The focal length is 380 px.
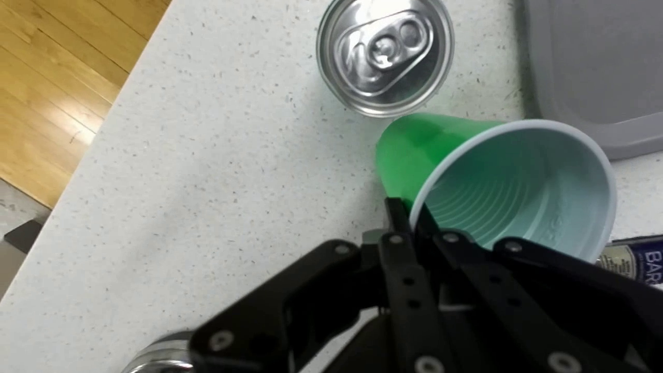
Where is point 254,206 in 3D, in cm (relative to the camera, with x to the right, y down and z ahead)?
(-6.3, 1.9, 29.8)

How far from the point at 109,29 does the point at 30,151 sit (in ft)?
1.716

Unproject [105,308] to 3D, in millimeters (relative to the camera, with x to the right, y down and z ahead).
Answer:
(-209, 115, 345)

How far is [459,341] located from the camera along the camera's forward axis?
0.084 m

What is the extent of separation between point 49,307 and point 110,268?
0.081 m

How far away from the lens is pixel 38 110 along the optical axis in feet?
3.979

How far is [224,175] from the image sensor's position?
28.9cm

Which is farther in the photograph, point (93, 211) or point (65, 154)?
point (65, 154)

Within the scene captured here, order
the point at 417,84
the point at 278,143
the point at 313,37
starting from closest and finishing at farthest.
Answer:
the point at 417,84 < the point at 313,37 < the point at 278,143

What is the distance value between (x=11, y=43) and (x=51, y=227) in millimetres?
1194

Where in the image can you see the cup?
[430, 147]

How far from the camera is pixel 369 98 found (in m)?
0.158

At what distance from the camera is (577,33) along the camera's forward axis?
23.7 centimetres

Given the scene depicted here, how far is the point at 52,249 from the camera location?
1.062 feet

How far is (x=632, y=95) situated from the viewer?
250 millimetres

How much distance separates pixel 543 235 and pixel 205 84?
0.228 metres

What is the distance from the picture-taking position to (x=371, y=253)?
12.6 cm

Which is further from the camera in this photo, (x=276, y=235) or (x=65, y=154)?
(x=65, y=154)
